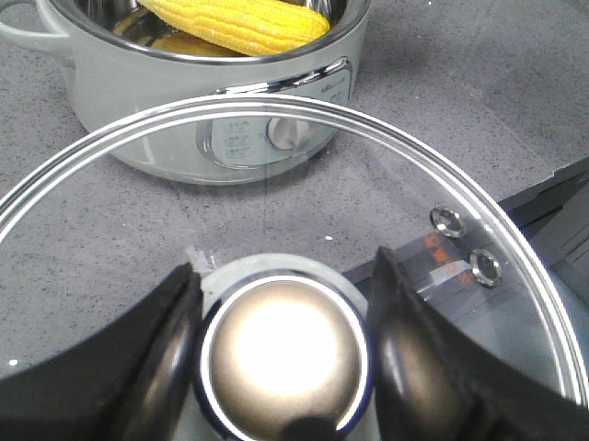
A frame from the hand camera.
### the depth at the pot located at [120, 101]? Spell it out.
Thirty centimetres.

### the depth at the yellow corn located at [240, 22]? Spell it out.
Thirty-eight centimetres.

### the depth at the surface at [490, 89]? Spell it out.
Fifty-one centimetres.

